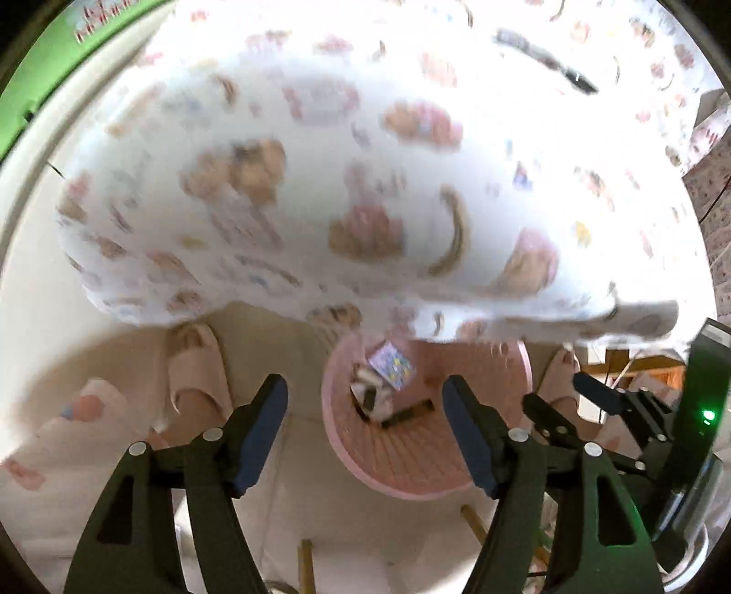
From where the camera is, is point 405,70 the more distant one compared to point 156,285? No
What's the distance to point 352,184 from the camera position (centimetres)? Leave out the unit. 8.2
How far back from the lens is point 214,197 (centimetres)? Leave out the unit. 7.7
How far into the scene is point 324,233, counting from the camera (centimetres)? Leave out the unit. 8.2
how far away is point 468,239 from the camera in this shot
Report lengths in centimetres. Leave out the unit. 8.4
